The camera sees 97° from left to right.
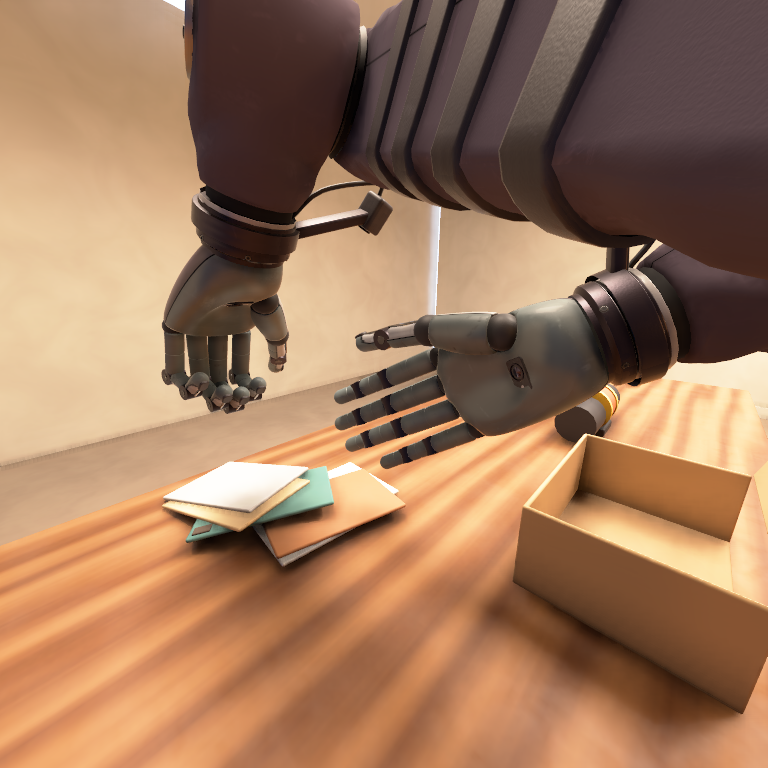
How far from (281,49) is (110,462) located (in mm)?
2509

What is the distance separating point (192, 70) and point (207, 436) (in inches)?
99.63

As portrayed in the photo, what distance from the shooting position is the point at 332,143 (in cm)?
18.5

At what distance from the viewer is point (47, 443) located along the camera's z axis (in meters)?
2.08

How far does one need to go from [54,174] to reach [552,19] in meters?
2.84

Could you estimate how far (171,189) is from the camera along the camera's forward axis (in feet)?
7.55

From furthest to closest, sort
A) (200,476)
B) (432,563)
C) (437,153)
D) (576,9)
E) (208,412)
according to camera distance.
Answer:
(208,412) → (200,476) → (432,563) → (437,153) → (576,9)

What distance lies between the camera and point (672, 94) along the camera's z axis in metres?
0.05

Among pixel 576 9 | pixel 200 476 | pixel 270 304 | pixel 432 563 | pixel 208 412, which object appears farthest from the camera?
pixel 208 412

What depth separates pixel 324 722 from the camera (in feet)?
0.60

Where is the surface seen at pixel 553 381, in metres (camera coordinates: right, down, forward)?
(0.093, -0.001, 0.187)

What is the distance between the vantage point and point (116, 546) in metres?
0.30

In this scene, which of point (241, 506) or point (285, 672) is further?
point (241, 506)

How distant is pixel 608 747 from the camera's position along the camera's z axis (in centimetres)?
17.3

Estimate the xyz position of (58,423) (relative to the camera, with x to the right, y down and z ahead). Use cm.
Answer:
(-201.8, 24.5, 210.3)

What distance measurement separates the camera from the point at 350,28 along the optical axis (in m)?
0.16

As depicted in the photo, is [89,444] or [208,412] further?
[208,412]

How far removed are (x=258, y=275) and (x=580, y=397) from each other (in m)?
0.21

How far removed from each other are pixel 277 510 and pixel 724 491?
1.337ft

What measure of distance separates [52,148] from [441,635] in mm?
2886

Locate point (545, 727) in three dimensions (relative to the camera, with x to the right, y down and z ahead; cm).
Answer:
(8.6, 18.3, 18.1)

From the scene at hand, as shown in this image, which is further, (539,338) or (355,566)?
(355,566)

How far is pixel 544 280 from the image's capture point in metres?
3.64
